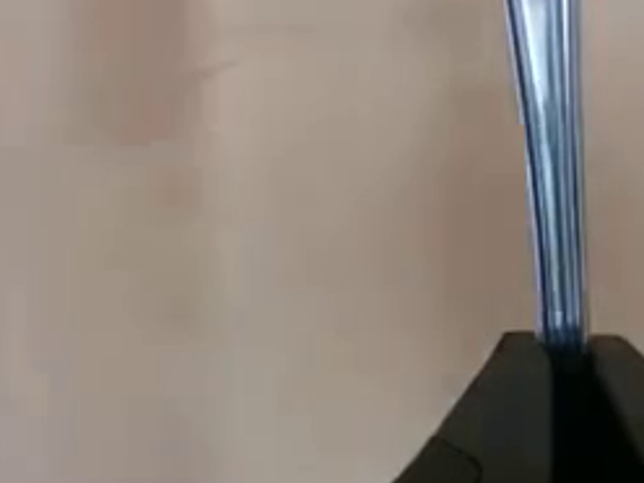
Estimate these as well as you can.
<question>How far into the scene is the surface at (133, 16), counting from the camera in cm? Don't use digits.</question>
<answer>Seventeen centimetres</answer>
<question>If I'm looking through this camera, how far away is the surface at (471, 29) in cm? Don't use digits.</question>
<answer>Sixteen centimetres</answer>
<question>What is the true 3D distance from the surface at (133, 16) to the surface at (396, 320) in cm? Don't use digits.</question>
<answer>Eight centimetres</answer>
